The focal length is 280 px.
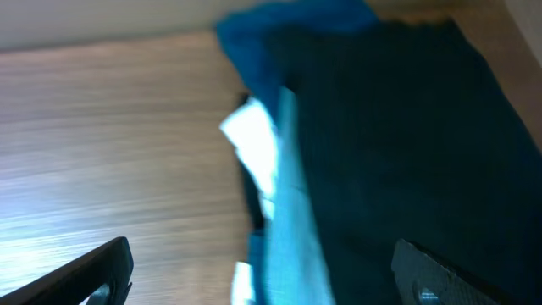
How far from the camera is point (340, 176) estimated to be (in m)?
0.253

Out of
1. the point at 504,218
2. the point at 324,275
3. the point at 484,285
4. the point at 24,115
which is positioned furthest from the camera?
the point at 24,115

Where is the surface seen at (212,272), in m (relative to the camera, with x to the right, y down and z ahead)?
(-0.056, 0.120, 0.272)

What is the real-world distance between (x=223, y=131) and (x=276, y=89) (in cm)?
7.8

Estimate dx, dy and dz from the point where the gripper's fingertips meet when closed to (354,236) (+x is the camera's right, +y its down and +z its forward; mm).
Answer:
(74, 39, 142)

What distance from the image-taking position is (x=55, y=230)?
0.276m

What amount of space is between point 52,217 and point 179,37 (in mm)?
253

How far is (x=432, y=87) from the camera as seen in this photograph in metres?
0.307

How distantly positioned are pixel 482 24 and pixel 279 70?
329mm

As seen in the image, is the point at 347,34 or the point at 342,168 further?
the point at 347,34

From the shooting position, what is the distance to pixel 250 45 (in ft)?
1.103

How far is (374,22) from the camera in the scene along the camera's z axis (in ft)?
1.117

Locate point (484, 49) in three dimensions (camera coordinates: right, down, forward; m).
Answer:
(0.306, -0.144, 0.385)

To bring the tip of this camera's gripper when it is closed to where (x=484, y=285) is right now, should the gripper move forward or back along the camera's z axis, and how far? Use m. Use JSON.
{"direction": "back", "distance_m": 0.032}

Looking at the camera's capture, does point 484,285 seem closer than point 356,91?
Yes

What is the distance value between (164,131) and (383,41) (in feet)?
0.921

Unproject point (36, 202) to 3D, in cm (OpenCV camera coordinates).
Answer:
(-24.2, 5.3, 28.4)

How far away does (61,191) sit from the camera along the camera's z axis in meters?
0.288

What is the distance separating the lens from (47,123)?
1.021 ft

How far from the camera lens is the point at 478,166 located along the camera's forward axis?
274 mm

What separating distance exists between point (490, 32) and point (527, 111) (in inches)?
5.02

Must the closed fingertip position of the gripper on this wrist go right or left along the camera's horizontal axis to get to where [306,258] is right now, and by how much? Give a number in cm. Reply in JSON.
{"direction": "right", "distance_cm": 3.3}

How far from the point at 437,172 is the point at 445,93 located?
99 mm

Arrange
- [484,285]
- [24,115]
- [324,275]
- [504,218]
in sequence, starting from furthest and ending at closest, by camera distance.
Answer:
[24,115] > [504,218] > [324,275] > [484,285]

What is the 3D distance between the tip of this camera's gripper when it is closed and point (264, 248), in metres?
0.165

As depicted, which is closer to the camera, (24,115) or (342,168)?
(342,168)

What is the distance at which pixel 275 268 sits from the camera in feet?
0.771
